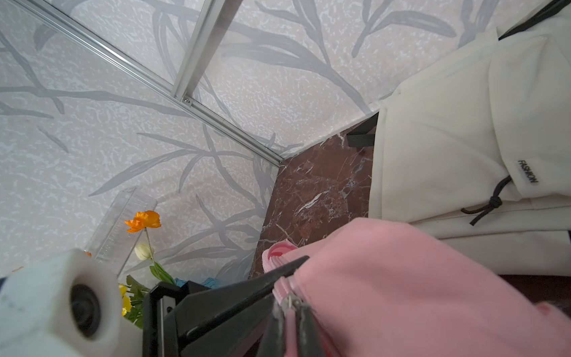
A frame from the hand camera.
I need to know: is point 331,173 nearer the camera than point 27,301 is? no
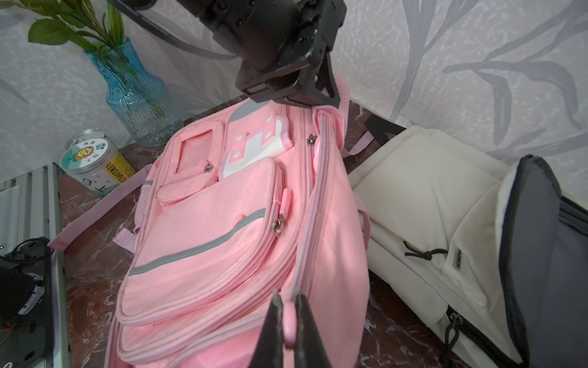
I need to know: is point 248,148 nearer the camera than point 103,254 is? yes
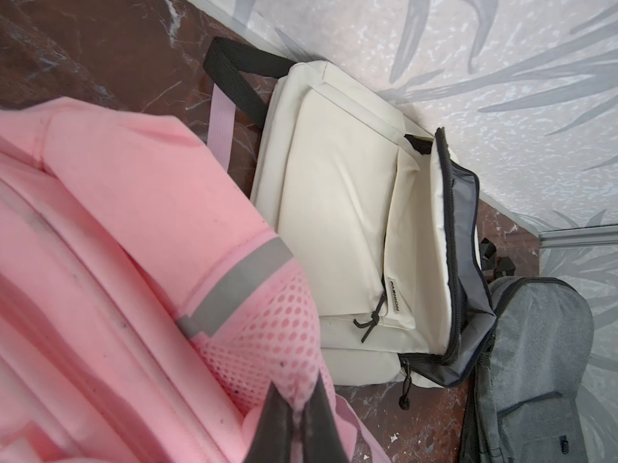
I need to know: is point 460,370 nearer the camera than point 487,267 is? yes
